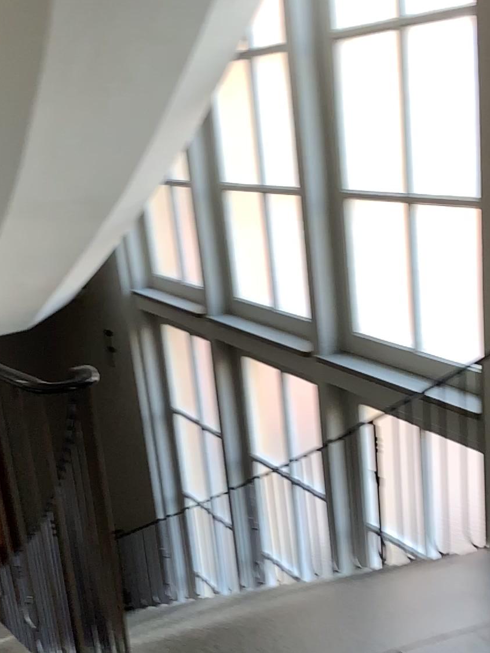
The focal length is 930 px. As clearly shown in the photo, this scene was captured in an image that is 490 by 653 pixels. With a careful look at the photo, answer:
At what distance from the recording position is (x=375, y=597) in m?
2.84

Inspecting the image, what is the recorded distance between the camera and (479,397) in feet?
14.0

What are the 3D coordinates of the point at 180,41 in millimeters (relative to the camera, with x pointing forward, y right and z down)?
(4745, -316, -1405)

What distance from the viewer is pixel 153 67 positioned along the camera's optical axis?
486cm

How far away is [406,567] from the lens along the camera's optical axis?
3.05 meters

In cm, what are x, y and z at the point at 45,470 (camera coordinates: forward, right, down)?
(267, -57, 42)

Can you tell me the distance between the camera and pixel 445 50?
4.37 metres

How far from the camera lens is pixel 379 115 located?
4927mm

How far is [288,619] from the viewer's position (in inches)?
109

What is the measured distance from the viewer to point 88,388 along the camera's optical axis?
2.46 meters

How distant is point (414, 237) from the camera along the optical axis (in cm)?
487

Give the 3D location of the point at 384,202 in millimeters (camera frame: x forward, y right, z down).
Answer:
(5014, 750, -667)
